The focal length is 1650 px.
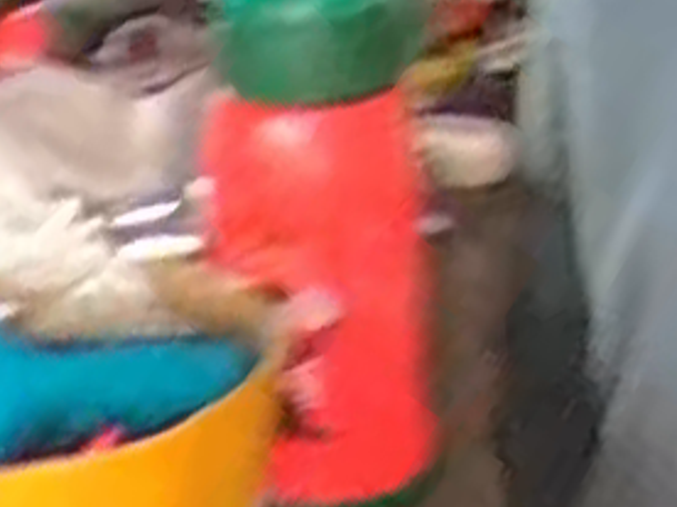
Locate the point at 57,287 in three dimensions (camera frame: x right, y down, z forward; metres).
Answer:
(-0.102, 0.012, 0.597)

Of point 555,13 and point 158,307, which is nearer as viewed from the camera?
point 158,307

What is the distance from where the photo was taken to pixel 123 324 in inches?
23.37

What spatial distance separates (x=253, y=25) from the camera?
0.587 m

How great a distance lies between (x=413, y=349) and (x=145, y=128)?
24.5 centimetres

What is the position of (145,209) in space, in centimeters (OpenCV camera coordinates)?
(-9.0, -2.1, 76.6)

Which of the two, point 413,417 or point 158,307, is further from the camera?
point 413,417

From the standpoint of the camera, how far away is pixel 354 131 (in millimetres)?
591

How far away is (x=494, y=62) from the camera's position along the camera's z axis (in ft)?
3.541

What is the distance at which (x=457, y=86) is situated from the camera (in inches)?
43.72

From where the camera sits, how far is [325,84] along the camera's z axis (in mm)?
584

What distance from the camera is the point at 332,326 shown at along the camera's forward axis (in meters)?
0.587

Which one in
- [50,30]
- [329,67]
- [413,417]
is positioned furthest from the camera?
[50,30]

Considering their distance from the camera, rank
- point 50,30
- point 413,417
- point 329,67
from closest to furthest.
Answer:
point 329,67, point 413,417, point 50,30

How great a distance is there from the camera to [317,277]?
58.9 cm

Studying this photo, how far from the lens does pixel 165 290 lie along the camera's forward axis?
59.2 cm

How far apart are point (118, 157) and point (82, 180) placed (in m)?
0.022

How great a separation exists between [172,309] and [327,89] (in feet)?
0.315

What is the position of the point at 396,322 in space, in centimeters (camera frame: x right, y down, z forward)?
(2.1, 2.6, 61.5)

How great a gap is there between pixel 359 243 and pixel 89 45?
25.9 centimetres

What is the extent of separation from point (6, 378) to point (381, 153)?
160mm
